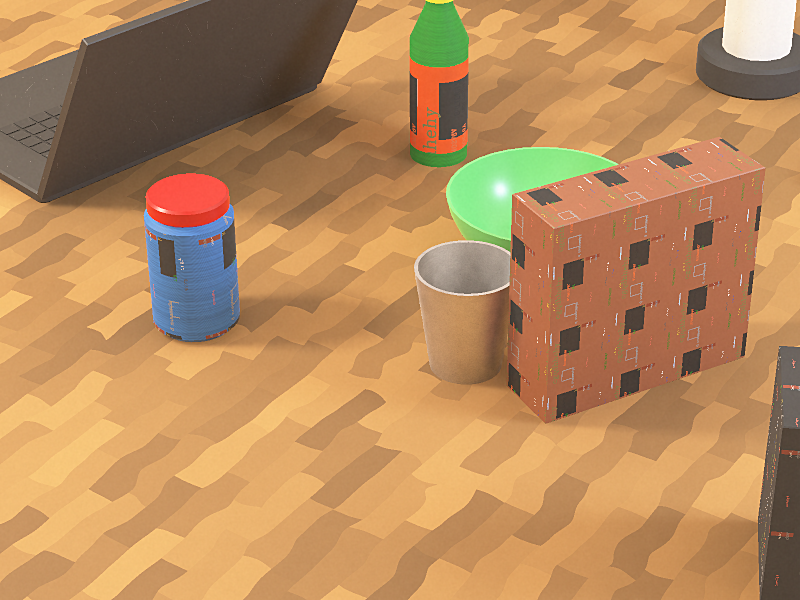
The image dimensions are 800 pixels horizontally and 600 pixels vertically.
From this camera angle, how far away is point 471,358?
5.006ft

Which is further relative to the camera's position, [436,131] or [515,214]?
[436,131]

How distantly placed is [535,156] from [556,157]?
20 millimetres

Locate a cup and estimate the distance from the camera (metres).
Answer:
(464,319), 1.499 metres

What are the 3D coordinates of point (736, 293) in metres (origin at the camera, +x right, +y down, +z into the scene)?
(0.273, -0.005, 1.532)

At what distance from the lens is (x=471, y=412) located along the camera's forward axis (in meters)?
1.51

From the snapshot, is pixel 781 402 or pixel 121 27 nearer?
pixel 781 402

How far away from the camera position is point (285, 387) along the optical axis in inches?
60.72

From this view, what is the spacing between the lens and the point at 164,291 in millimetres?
1572

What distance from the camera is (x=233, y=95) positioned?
6.196 ft

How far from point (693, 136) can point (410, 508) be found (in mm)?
661

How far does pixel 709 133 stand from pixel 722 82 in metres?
0.09

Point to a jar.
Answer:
(192, 257)

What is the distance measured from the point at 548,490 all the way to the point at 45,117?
76.3 cm

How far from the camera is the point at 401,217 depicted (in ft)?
5.82

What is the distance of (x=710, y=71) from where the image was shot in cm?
198.7

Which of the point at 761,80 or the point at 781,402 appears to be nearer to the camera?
the point at 781,402

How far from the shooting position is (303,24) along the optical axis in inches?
73.53

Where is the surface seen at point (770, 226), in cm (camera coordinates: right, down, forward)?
(34.5, -6.8, 175.7)
